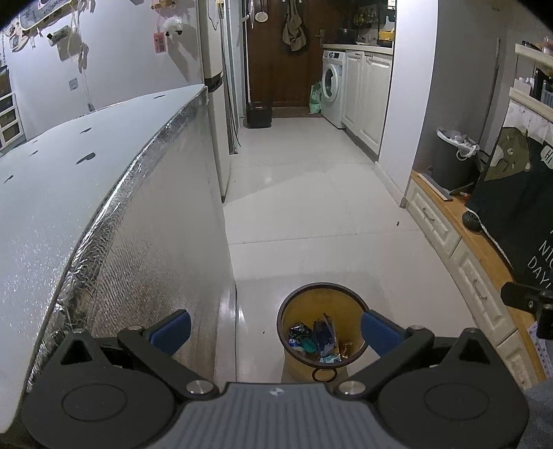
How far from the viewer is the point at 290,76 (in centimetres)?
261.9

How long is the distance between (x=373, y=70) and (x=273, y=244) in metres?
1.49

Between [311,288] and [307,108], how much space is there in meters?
2.92

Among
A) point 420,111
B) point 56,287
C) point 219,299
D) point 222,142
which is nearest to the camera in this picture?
point 56,287

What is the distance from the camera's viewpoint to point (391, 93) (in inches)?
50.99

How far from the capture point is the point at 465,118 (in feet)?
3.15

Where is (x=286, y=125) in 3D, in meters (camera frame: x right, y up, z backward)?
(0.112, 1.328, -2.481)

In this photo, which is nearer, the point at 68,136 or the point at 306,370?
the point at 68,136

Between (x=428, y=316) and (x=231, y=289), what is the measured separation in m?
0.79

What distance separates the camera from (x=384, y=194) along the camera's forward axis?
153.1cm

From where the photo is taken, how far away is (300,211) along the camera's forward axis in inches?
55.10

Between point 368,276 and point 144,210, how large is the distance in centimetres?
101.8

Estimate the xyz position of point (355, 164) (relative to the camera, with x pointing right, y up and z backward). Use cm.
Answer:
(61.2, 67.3, -183.5)

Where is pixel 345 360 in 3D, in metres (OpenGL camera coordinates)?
(0.167, -0.259, -0.560)

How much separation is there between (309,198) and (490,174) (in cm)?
101.7

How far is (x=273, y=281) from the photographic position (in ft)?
3.49

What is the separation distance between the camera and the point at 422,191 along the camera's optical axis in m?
1.20

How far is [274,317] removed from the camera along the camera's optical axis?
94.3 centimetres

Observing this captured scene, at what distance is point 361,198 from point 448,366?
155.4 cm

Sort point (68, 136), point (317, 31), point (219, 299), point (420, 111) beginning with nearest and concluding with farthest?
point (68, 136) < point (219, 299) < point (420, 111) < point (317, 31)

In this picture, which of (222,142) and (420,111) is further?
(222,142)

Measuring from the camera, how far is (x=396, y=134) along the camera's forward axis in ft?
4.46

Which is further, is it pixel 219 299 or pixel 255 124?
pixel 255 124
